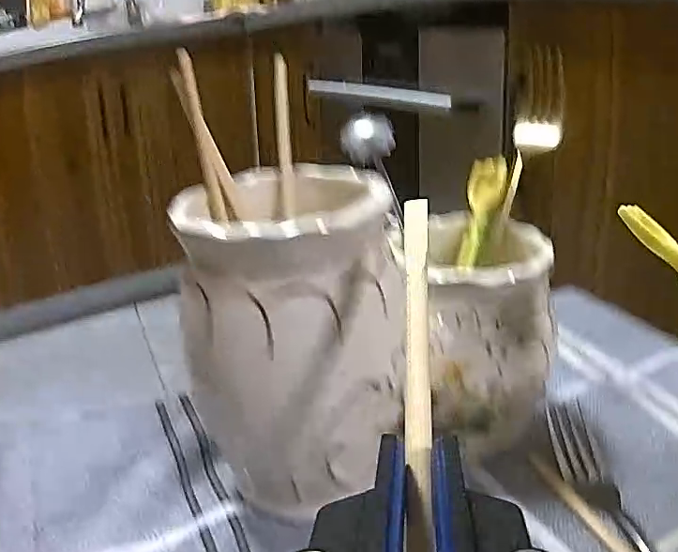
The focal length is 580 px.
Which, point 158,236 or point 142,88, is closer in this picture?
point 142,88

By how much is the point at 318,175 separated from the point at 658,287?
44.5 cm

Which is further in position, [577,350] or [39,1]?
[39,1]

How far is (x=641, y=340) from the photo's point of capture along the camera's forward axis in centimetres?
34.8

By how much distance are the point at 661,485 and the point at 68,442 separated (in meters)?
0.305

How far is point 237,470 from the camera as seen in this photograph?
23.0cm

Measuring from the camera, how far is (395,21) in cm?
89.2

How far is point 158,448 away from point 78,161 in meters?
1.378

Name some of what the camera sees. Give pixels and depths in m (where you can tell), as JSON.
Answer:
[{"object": "shorter jar", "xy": [502, 339], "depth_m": 0.230}, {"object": "metal fork", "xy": [580, 451], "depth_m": 0.257}, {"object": "taller jar", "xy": [281, 346], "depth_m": 0.191}, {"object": "loose chopstick", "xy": [603, 540], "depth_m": 0.203}, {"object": "plastic spoon", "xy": [664, 250]}, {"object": "grey striped tablecloth", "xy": [93, 451], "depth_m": 0.276}]

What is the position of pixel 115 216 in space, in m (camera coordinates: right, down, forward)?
(-0.630, -0.172, 1.537)

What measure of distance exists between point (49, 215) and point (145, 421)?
1364 millimetres

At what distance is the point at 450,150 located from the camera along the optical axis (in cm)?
82.2

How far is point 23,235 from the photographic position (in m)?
1.426

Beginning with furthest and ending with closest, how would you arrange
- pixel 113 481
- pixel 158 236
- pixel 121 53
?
pixel 158 236 > pixel 121 53 > pixel 113 481

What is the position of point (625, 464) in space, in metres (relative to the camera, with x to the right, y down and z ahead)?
(0.137, 0.090, 0.244)

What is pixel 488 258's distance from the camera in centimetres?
27.8

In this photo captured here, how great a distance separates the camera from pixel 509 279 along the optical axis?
0.734 ft

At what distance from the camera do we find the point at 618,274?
1.918 ft
